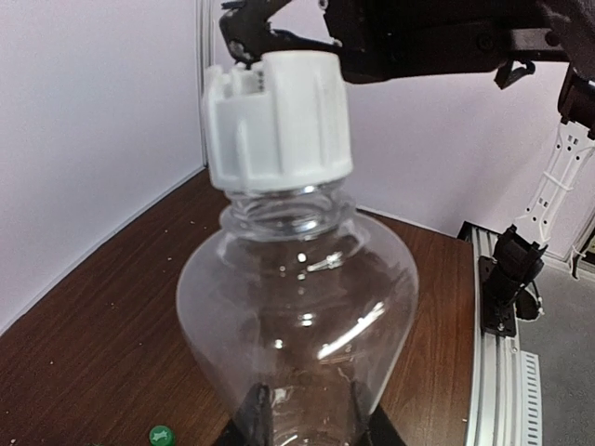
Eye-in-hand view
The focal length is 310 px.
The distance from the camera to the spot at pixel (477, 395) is 356 mm.
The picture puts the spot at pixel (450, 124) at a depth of 578 mm.
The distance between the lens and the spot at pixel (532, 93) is 470 mm.
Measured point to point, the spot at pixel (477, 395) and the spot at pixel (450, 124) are 511 mm apart.
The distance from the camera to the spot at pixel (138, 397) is 328 mm.
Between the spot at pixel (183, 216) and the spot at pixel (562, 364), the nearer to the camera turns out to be the spot at pixel (562, 364).
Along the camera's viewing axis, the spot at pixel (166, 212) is 649 mm out.
